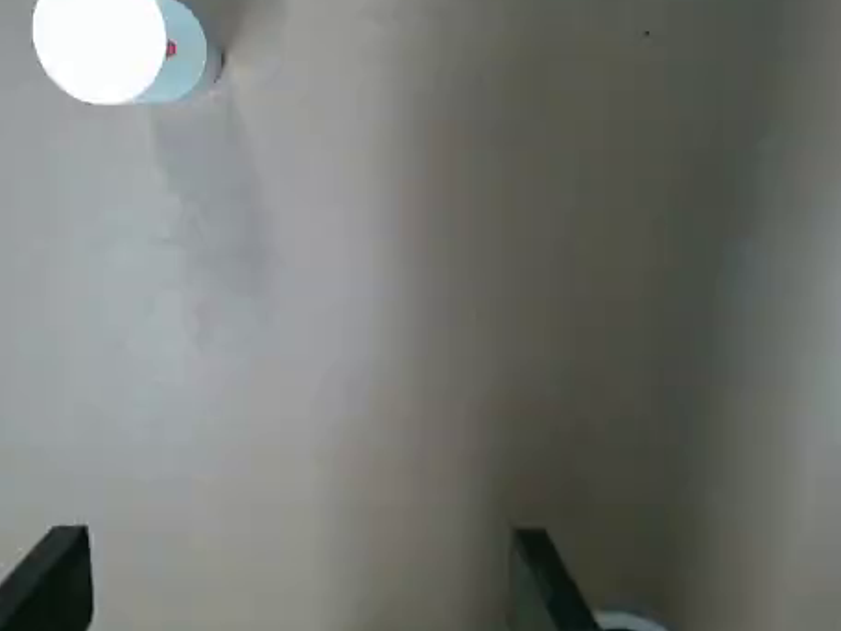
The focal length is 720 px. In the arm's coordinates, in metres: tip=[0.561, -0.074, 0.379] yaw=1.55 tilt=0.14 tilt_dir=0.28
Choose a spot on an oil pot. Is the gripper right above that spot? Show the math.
Oil pot: at (98, 34)
Spot straight below the gripper: (318, 242)
Gap right in the image ≈ -0.094 m
Gap up in the image ≈ 0.126 m
Image right, in the arm's axes = (cos(yaw), sin(yaw)) = (cos(1.55), sin(1.55)) = (0.021, 1.000)
Image up, in the arm's axes = (-sin(yaw), cos(yaw)) = (-1.000, 0.021)
Move = gap right × image right + gap up × image up = -0.094 × (0.021, 1.000) + 0.126 × (-1.000, 0.021) = (-0.128, -0.091) m
Goal = tip + move = (0.561, -0.074) + (-0.128, -0.091) = (0.433, -0.165) m
Distance to move = √((-0.128)² + (-0.091)²) = 0.157 m
Lined up (within 0.02 m)? 0.157 ≥ 0.02, so no
